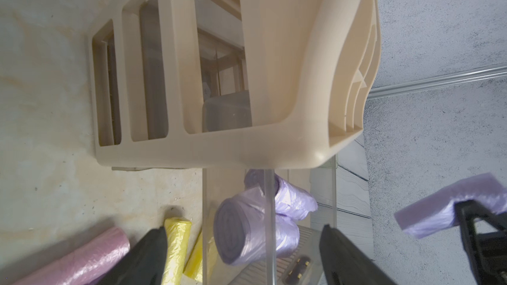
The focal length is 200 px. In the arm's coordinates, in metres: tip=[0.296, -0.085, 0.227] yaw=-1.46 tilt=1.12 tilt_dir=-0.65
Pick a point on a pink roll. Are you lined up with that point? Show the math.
Pink roll: at (74, 270)
Going straight down, the gripper lands at: (77, 201)
Gap right in the picture: about 0.000 m
Gap up in the picture: about -0.057 m
Picture right, in the arm's axes = (cos(yaw), sin(yaw)) = (cos(-1.46), sin(-1.46)) = (0.111, -0.994)
Picture up, in the arm's axes = (-sin(yaw), cos(yaw)) = (0.994, 0.111)
Move = gap right * picture right + gap up * picture up = 0.000 * (0.111, -0.994) + (-0.057) * (0.994, 0.111) = (-0.057, -0.006) m
New position = tip + move = (0.296, -0.085) + (-0.057, -0.006) = (0.239, -0.091) m
Distance to move = sqrt((-0.057)^2 + (-0.006)^2) = 0.057 m
Lined up (within 0.02 m)? 0.057 >= 0.02, so no
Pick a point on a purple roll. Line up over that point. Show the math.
Purple roll: at (295, 202)
Going straight down, the gripper lands at: (77, 201)
Gap right in the picture: about 0.125 m
Gap up in the picture: about -0.001 m
Picture right, in the arm's axes = (cos(yaw), sin(yaw)) = (cos(-1.46), sin(-1.46)) = (0.111, -0.994)
Picture up, in the arm's axes = (-sin(yaw), cos(yaw)) = (0.994, 0.111)
Move = gap right * picture right + gap up * picture up = 0.125 * (0.111, -0.994) + (-0.001) * (0.994, 0.111) = (0.013, -0.124) m
New position = tip + move = (0.296, -0.085) + (0.013, -0.124) = (0.309, -0.209) m
Distance to move = sqrt(0.013^2 + (-0.124)^2) = 0.125 m
Lined up to begin with (within 0.02 m)? 0.125 >= 0.02, so no
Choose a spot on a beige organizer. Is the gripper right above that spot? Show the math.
Beige organizer: at (250, 96)
Going straight down, the gripper lands at: (77, 201)
Gap right in the picture: about 0.006 m
Gap up in the picture: about 0.066 m
Picture right, in the arm's axes = (cos(yaw), sin(yaw)) = (cos(-1.46), sin(-1.46)) = (0.111, -0.994)
Picture up, in the arm's axes = (-sin(yaw), cos(yaw)) = (0.994, 0.111)
Move = gap right * picture right + gap up * picture up = 0.006 * (0.111, -0.994) + 0.066 * (0.994, 0.111) = (0.066, 0.001) m
New position = tip + move = (0.296, -0.085) + (0.066, 0.001) = (0.362, -0.084) m
Distance to move = sqrt(0.066^2 + 0.001^2) = 0.066 m
Lined up (within 0.02 m)? 0.066 >= 0.02, so no
